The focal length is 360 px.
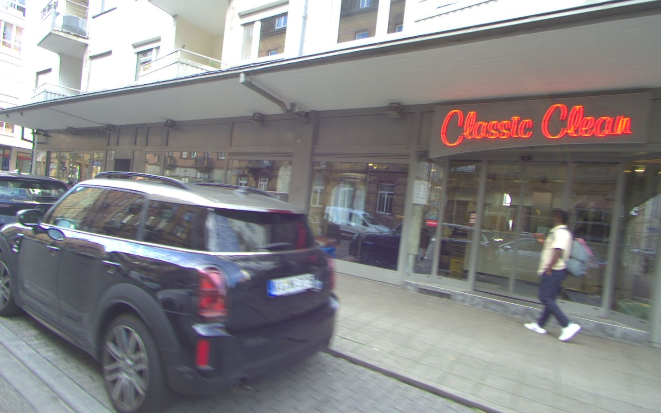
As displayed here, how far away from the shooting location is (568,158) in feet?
19.6

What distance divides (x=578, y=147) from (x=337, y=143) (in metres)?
4.28

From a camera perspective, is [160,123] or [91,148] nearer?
[160,123]

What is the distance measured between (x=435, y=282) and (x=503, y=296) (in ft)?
3.84

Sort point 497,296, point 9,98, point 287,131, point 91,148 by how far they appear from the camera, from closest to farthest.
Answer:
point 497,296 → point 287,131 → point 91,148 → point 9,98

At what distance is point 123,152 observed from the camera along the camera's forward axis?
497 inches

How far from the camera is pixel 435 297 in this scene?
6470 millimetres

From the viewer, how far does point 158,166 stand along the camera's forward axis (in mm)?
12710

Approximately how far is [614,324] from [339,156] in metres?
5.36

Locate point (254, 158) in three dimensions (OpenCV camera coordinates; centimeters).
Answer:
(-191, -115, 916)

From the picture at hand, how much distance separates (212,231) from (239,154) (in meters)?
7.39

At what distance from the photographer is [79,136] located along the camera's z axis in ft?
48.0

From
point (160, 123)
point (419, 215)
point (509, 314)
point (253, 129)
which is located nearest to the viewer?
point (509, 314)

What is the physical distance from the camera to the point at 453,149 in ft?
21.1

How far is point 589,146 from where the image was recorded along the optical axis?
217 inches

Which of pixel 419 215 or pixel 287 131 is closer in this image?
pixel 419 215

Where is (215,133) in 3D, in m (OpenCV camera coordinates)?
(-3.18, -1.95, 10.08)

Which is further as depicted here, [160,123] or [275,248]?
[160,123]

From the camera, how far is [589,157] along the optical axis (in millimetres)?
5795

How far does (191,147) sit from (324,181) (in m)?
4.47

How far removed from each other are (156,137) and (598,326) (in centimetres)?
1203

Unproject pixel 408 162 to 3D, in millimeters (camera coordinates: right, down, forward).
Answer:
(1481, -791, 6919)

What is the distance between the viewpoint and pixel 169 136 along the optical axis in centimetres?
1123
